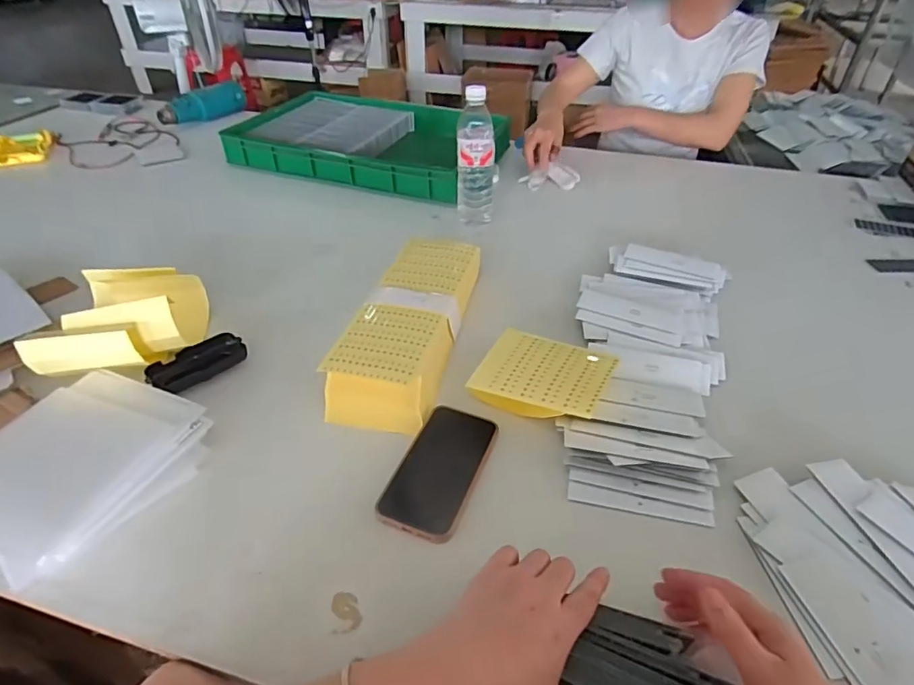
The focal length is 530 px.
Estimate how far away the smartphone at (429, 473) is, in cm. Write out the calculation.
Edges: (463, 411), (409, 532)
Real size parallel to the image plane ≈ 13.6 cm
Size in pixels = √((463 − 409)² + (532 − 411)²) = 133 px
Distance = focal length × real size ÷ size in pixels = 530 × 13.6 ÷ 133 = 54.2 cm
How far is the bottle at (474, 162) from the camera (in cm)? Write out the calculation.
Edges: (477, 84), (477, 223)
Real size parallel to the image plane ≈ 23.7 cm
Size in pixels = 223 − 84 = 139 px
Distance = focal length × real size ÷ size in pixels = 530 × 23.7 ÷ 139 = 90.4 cm
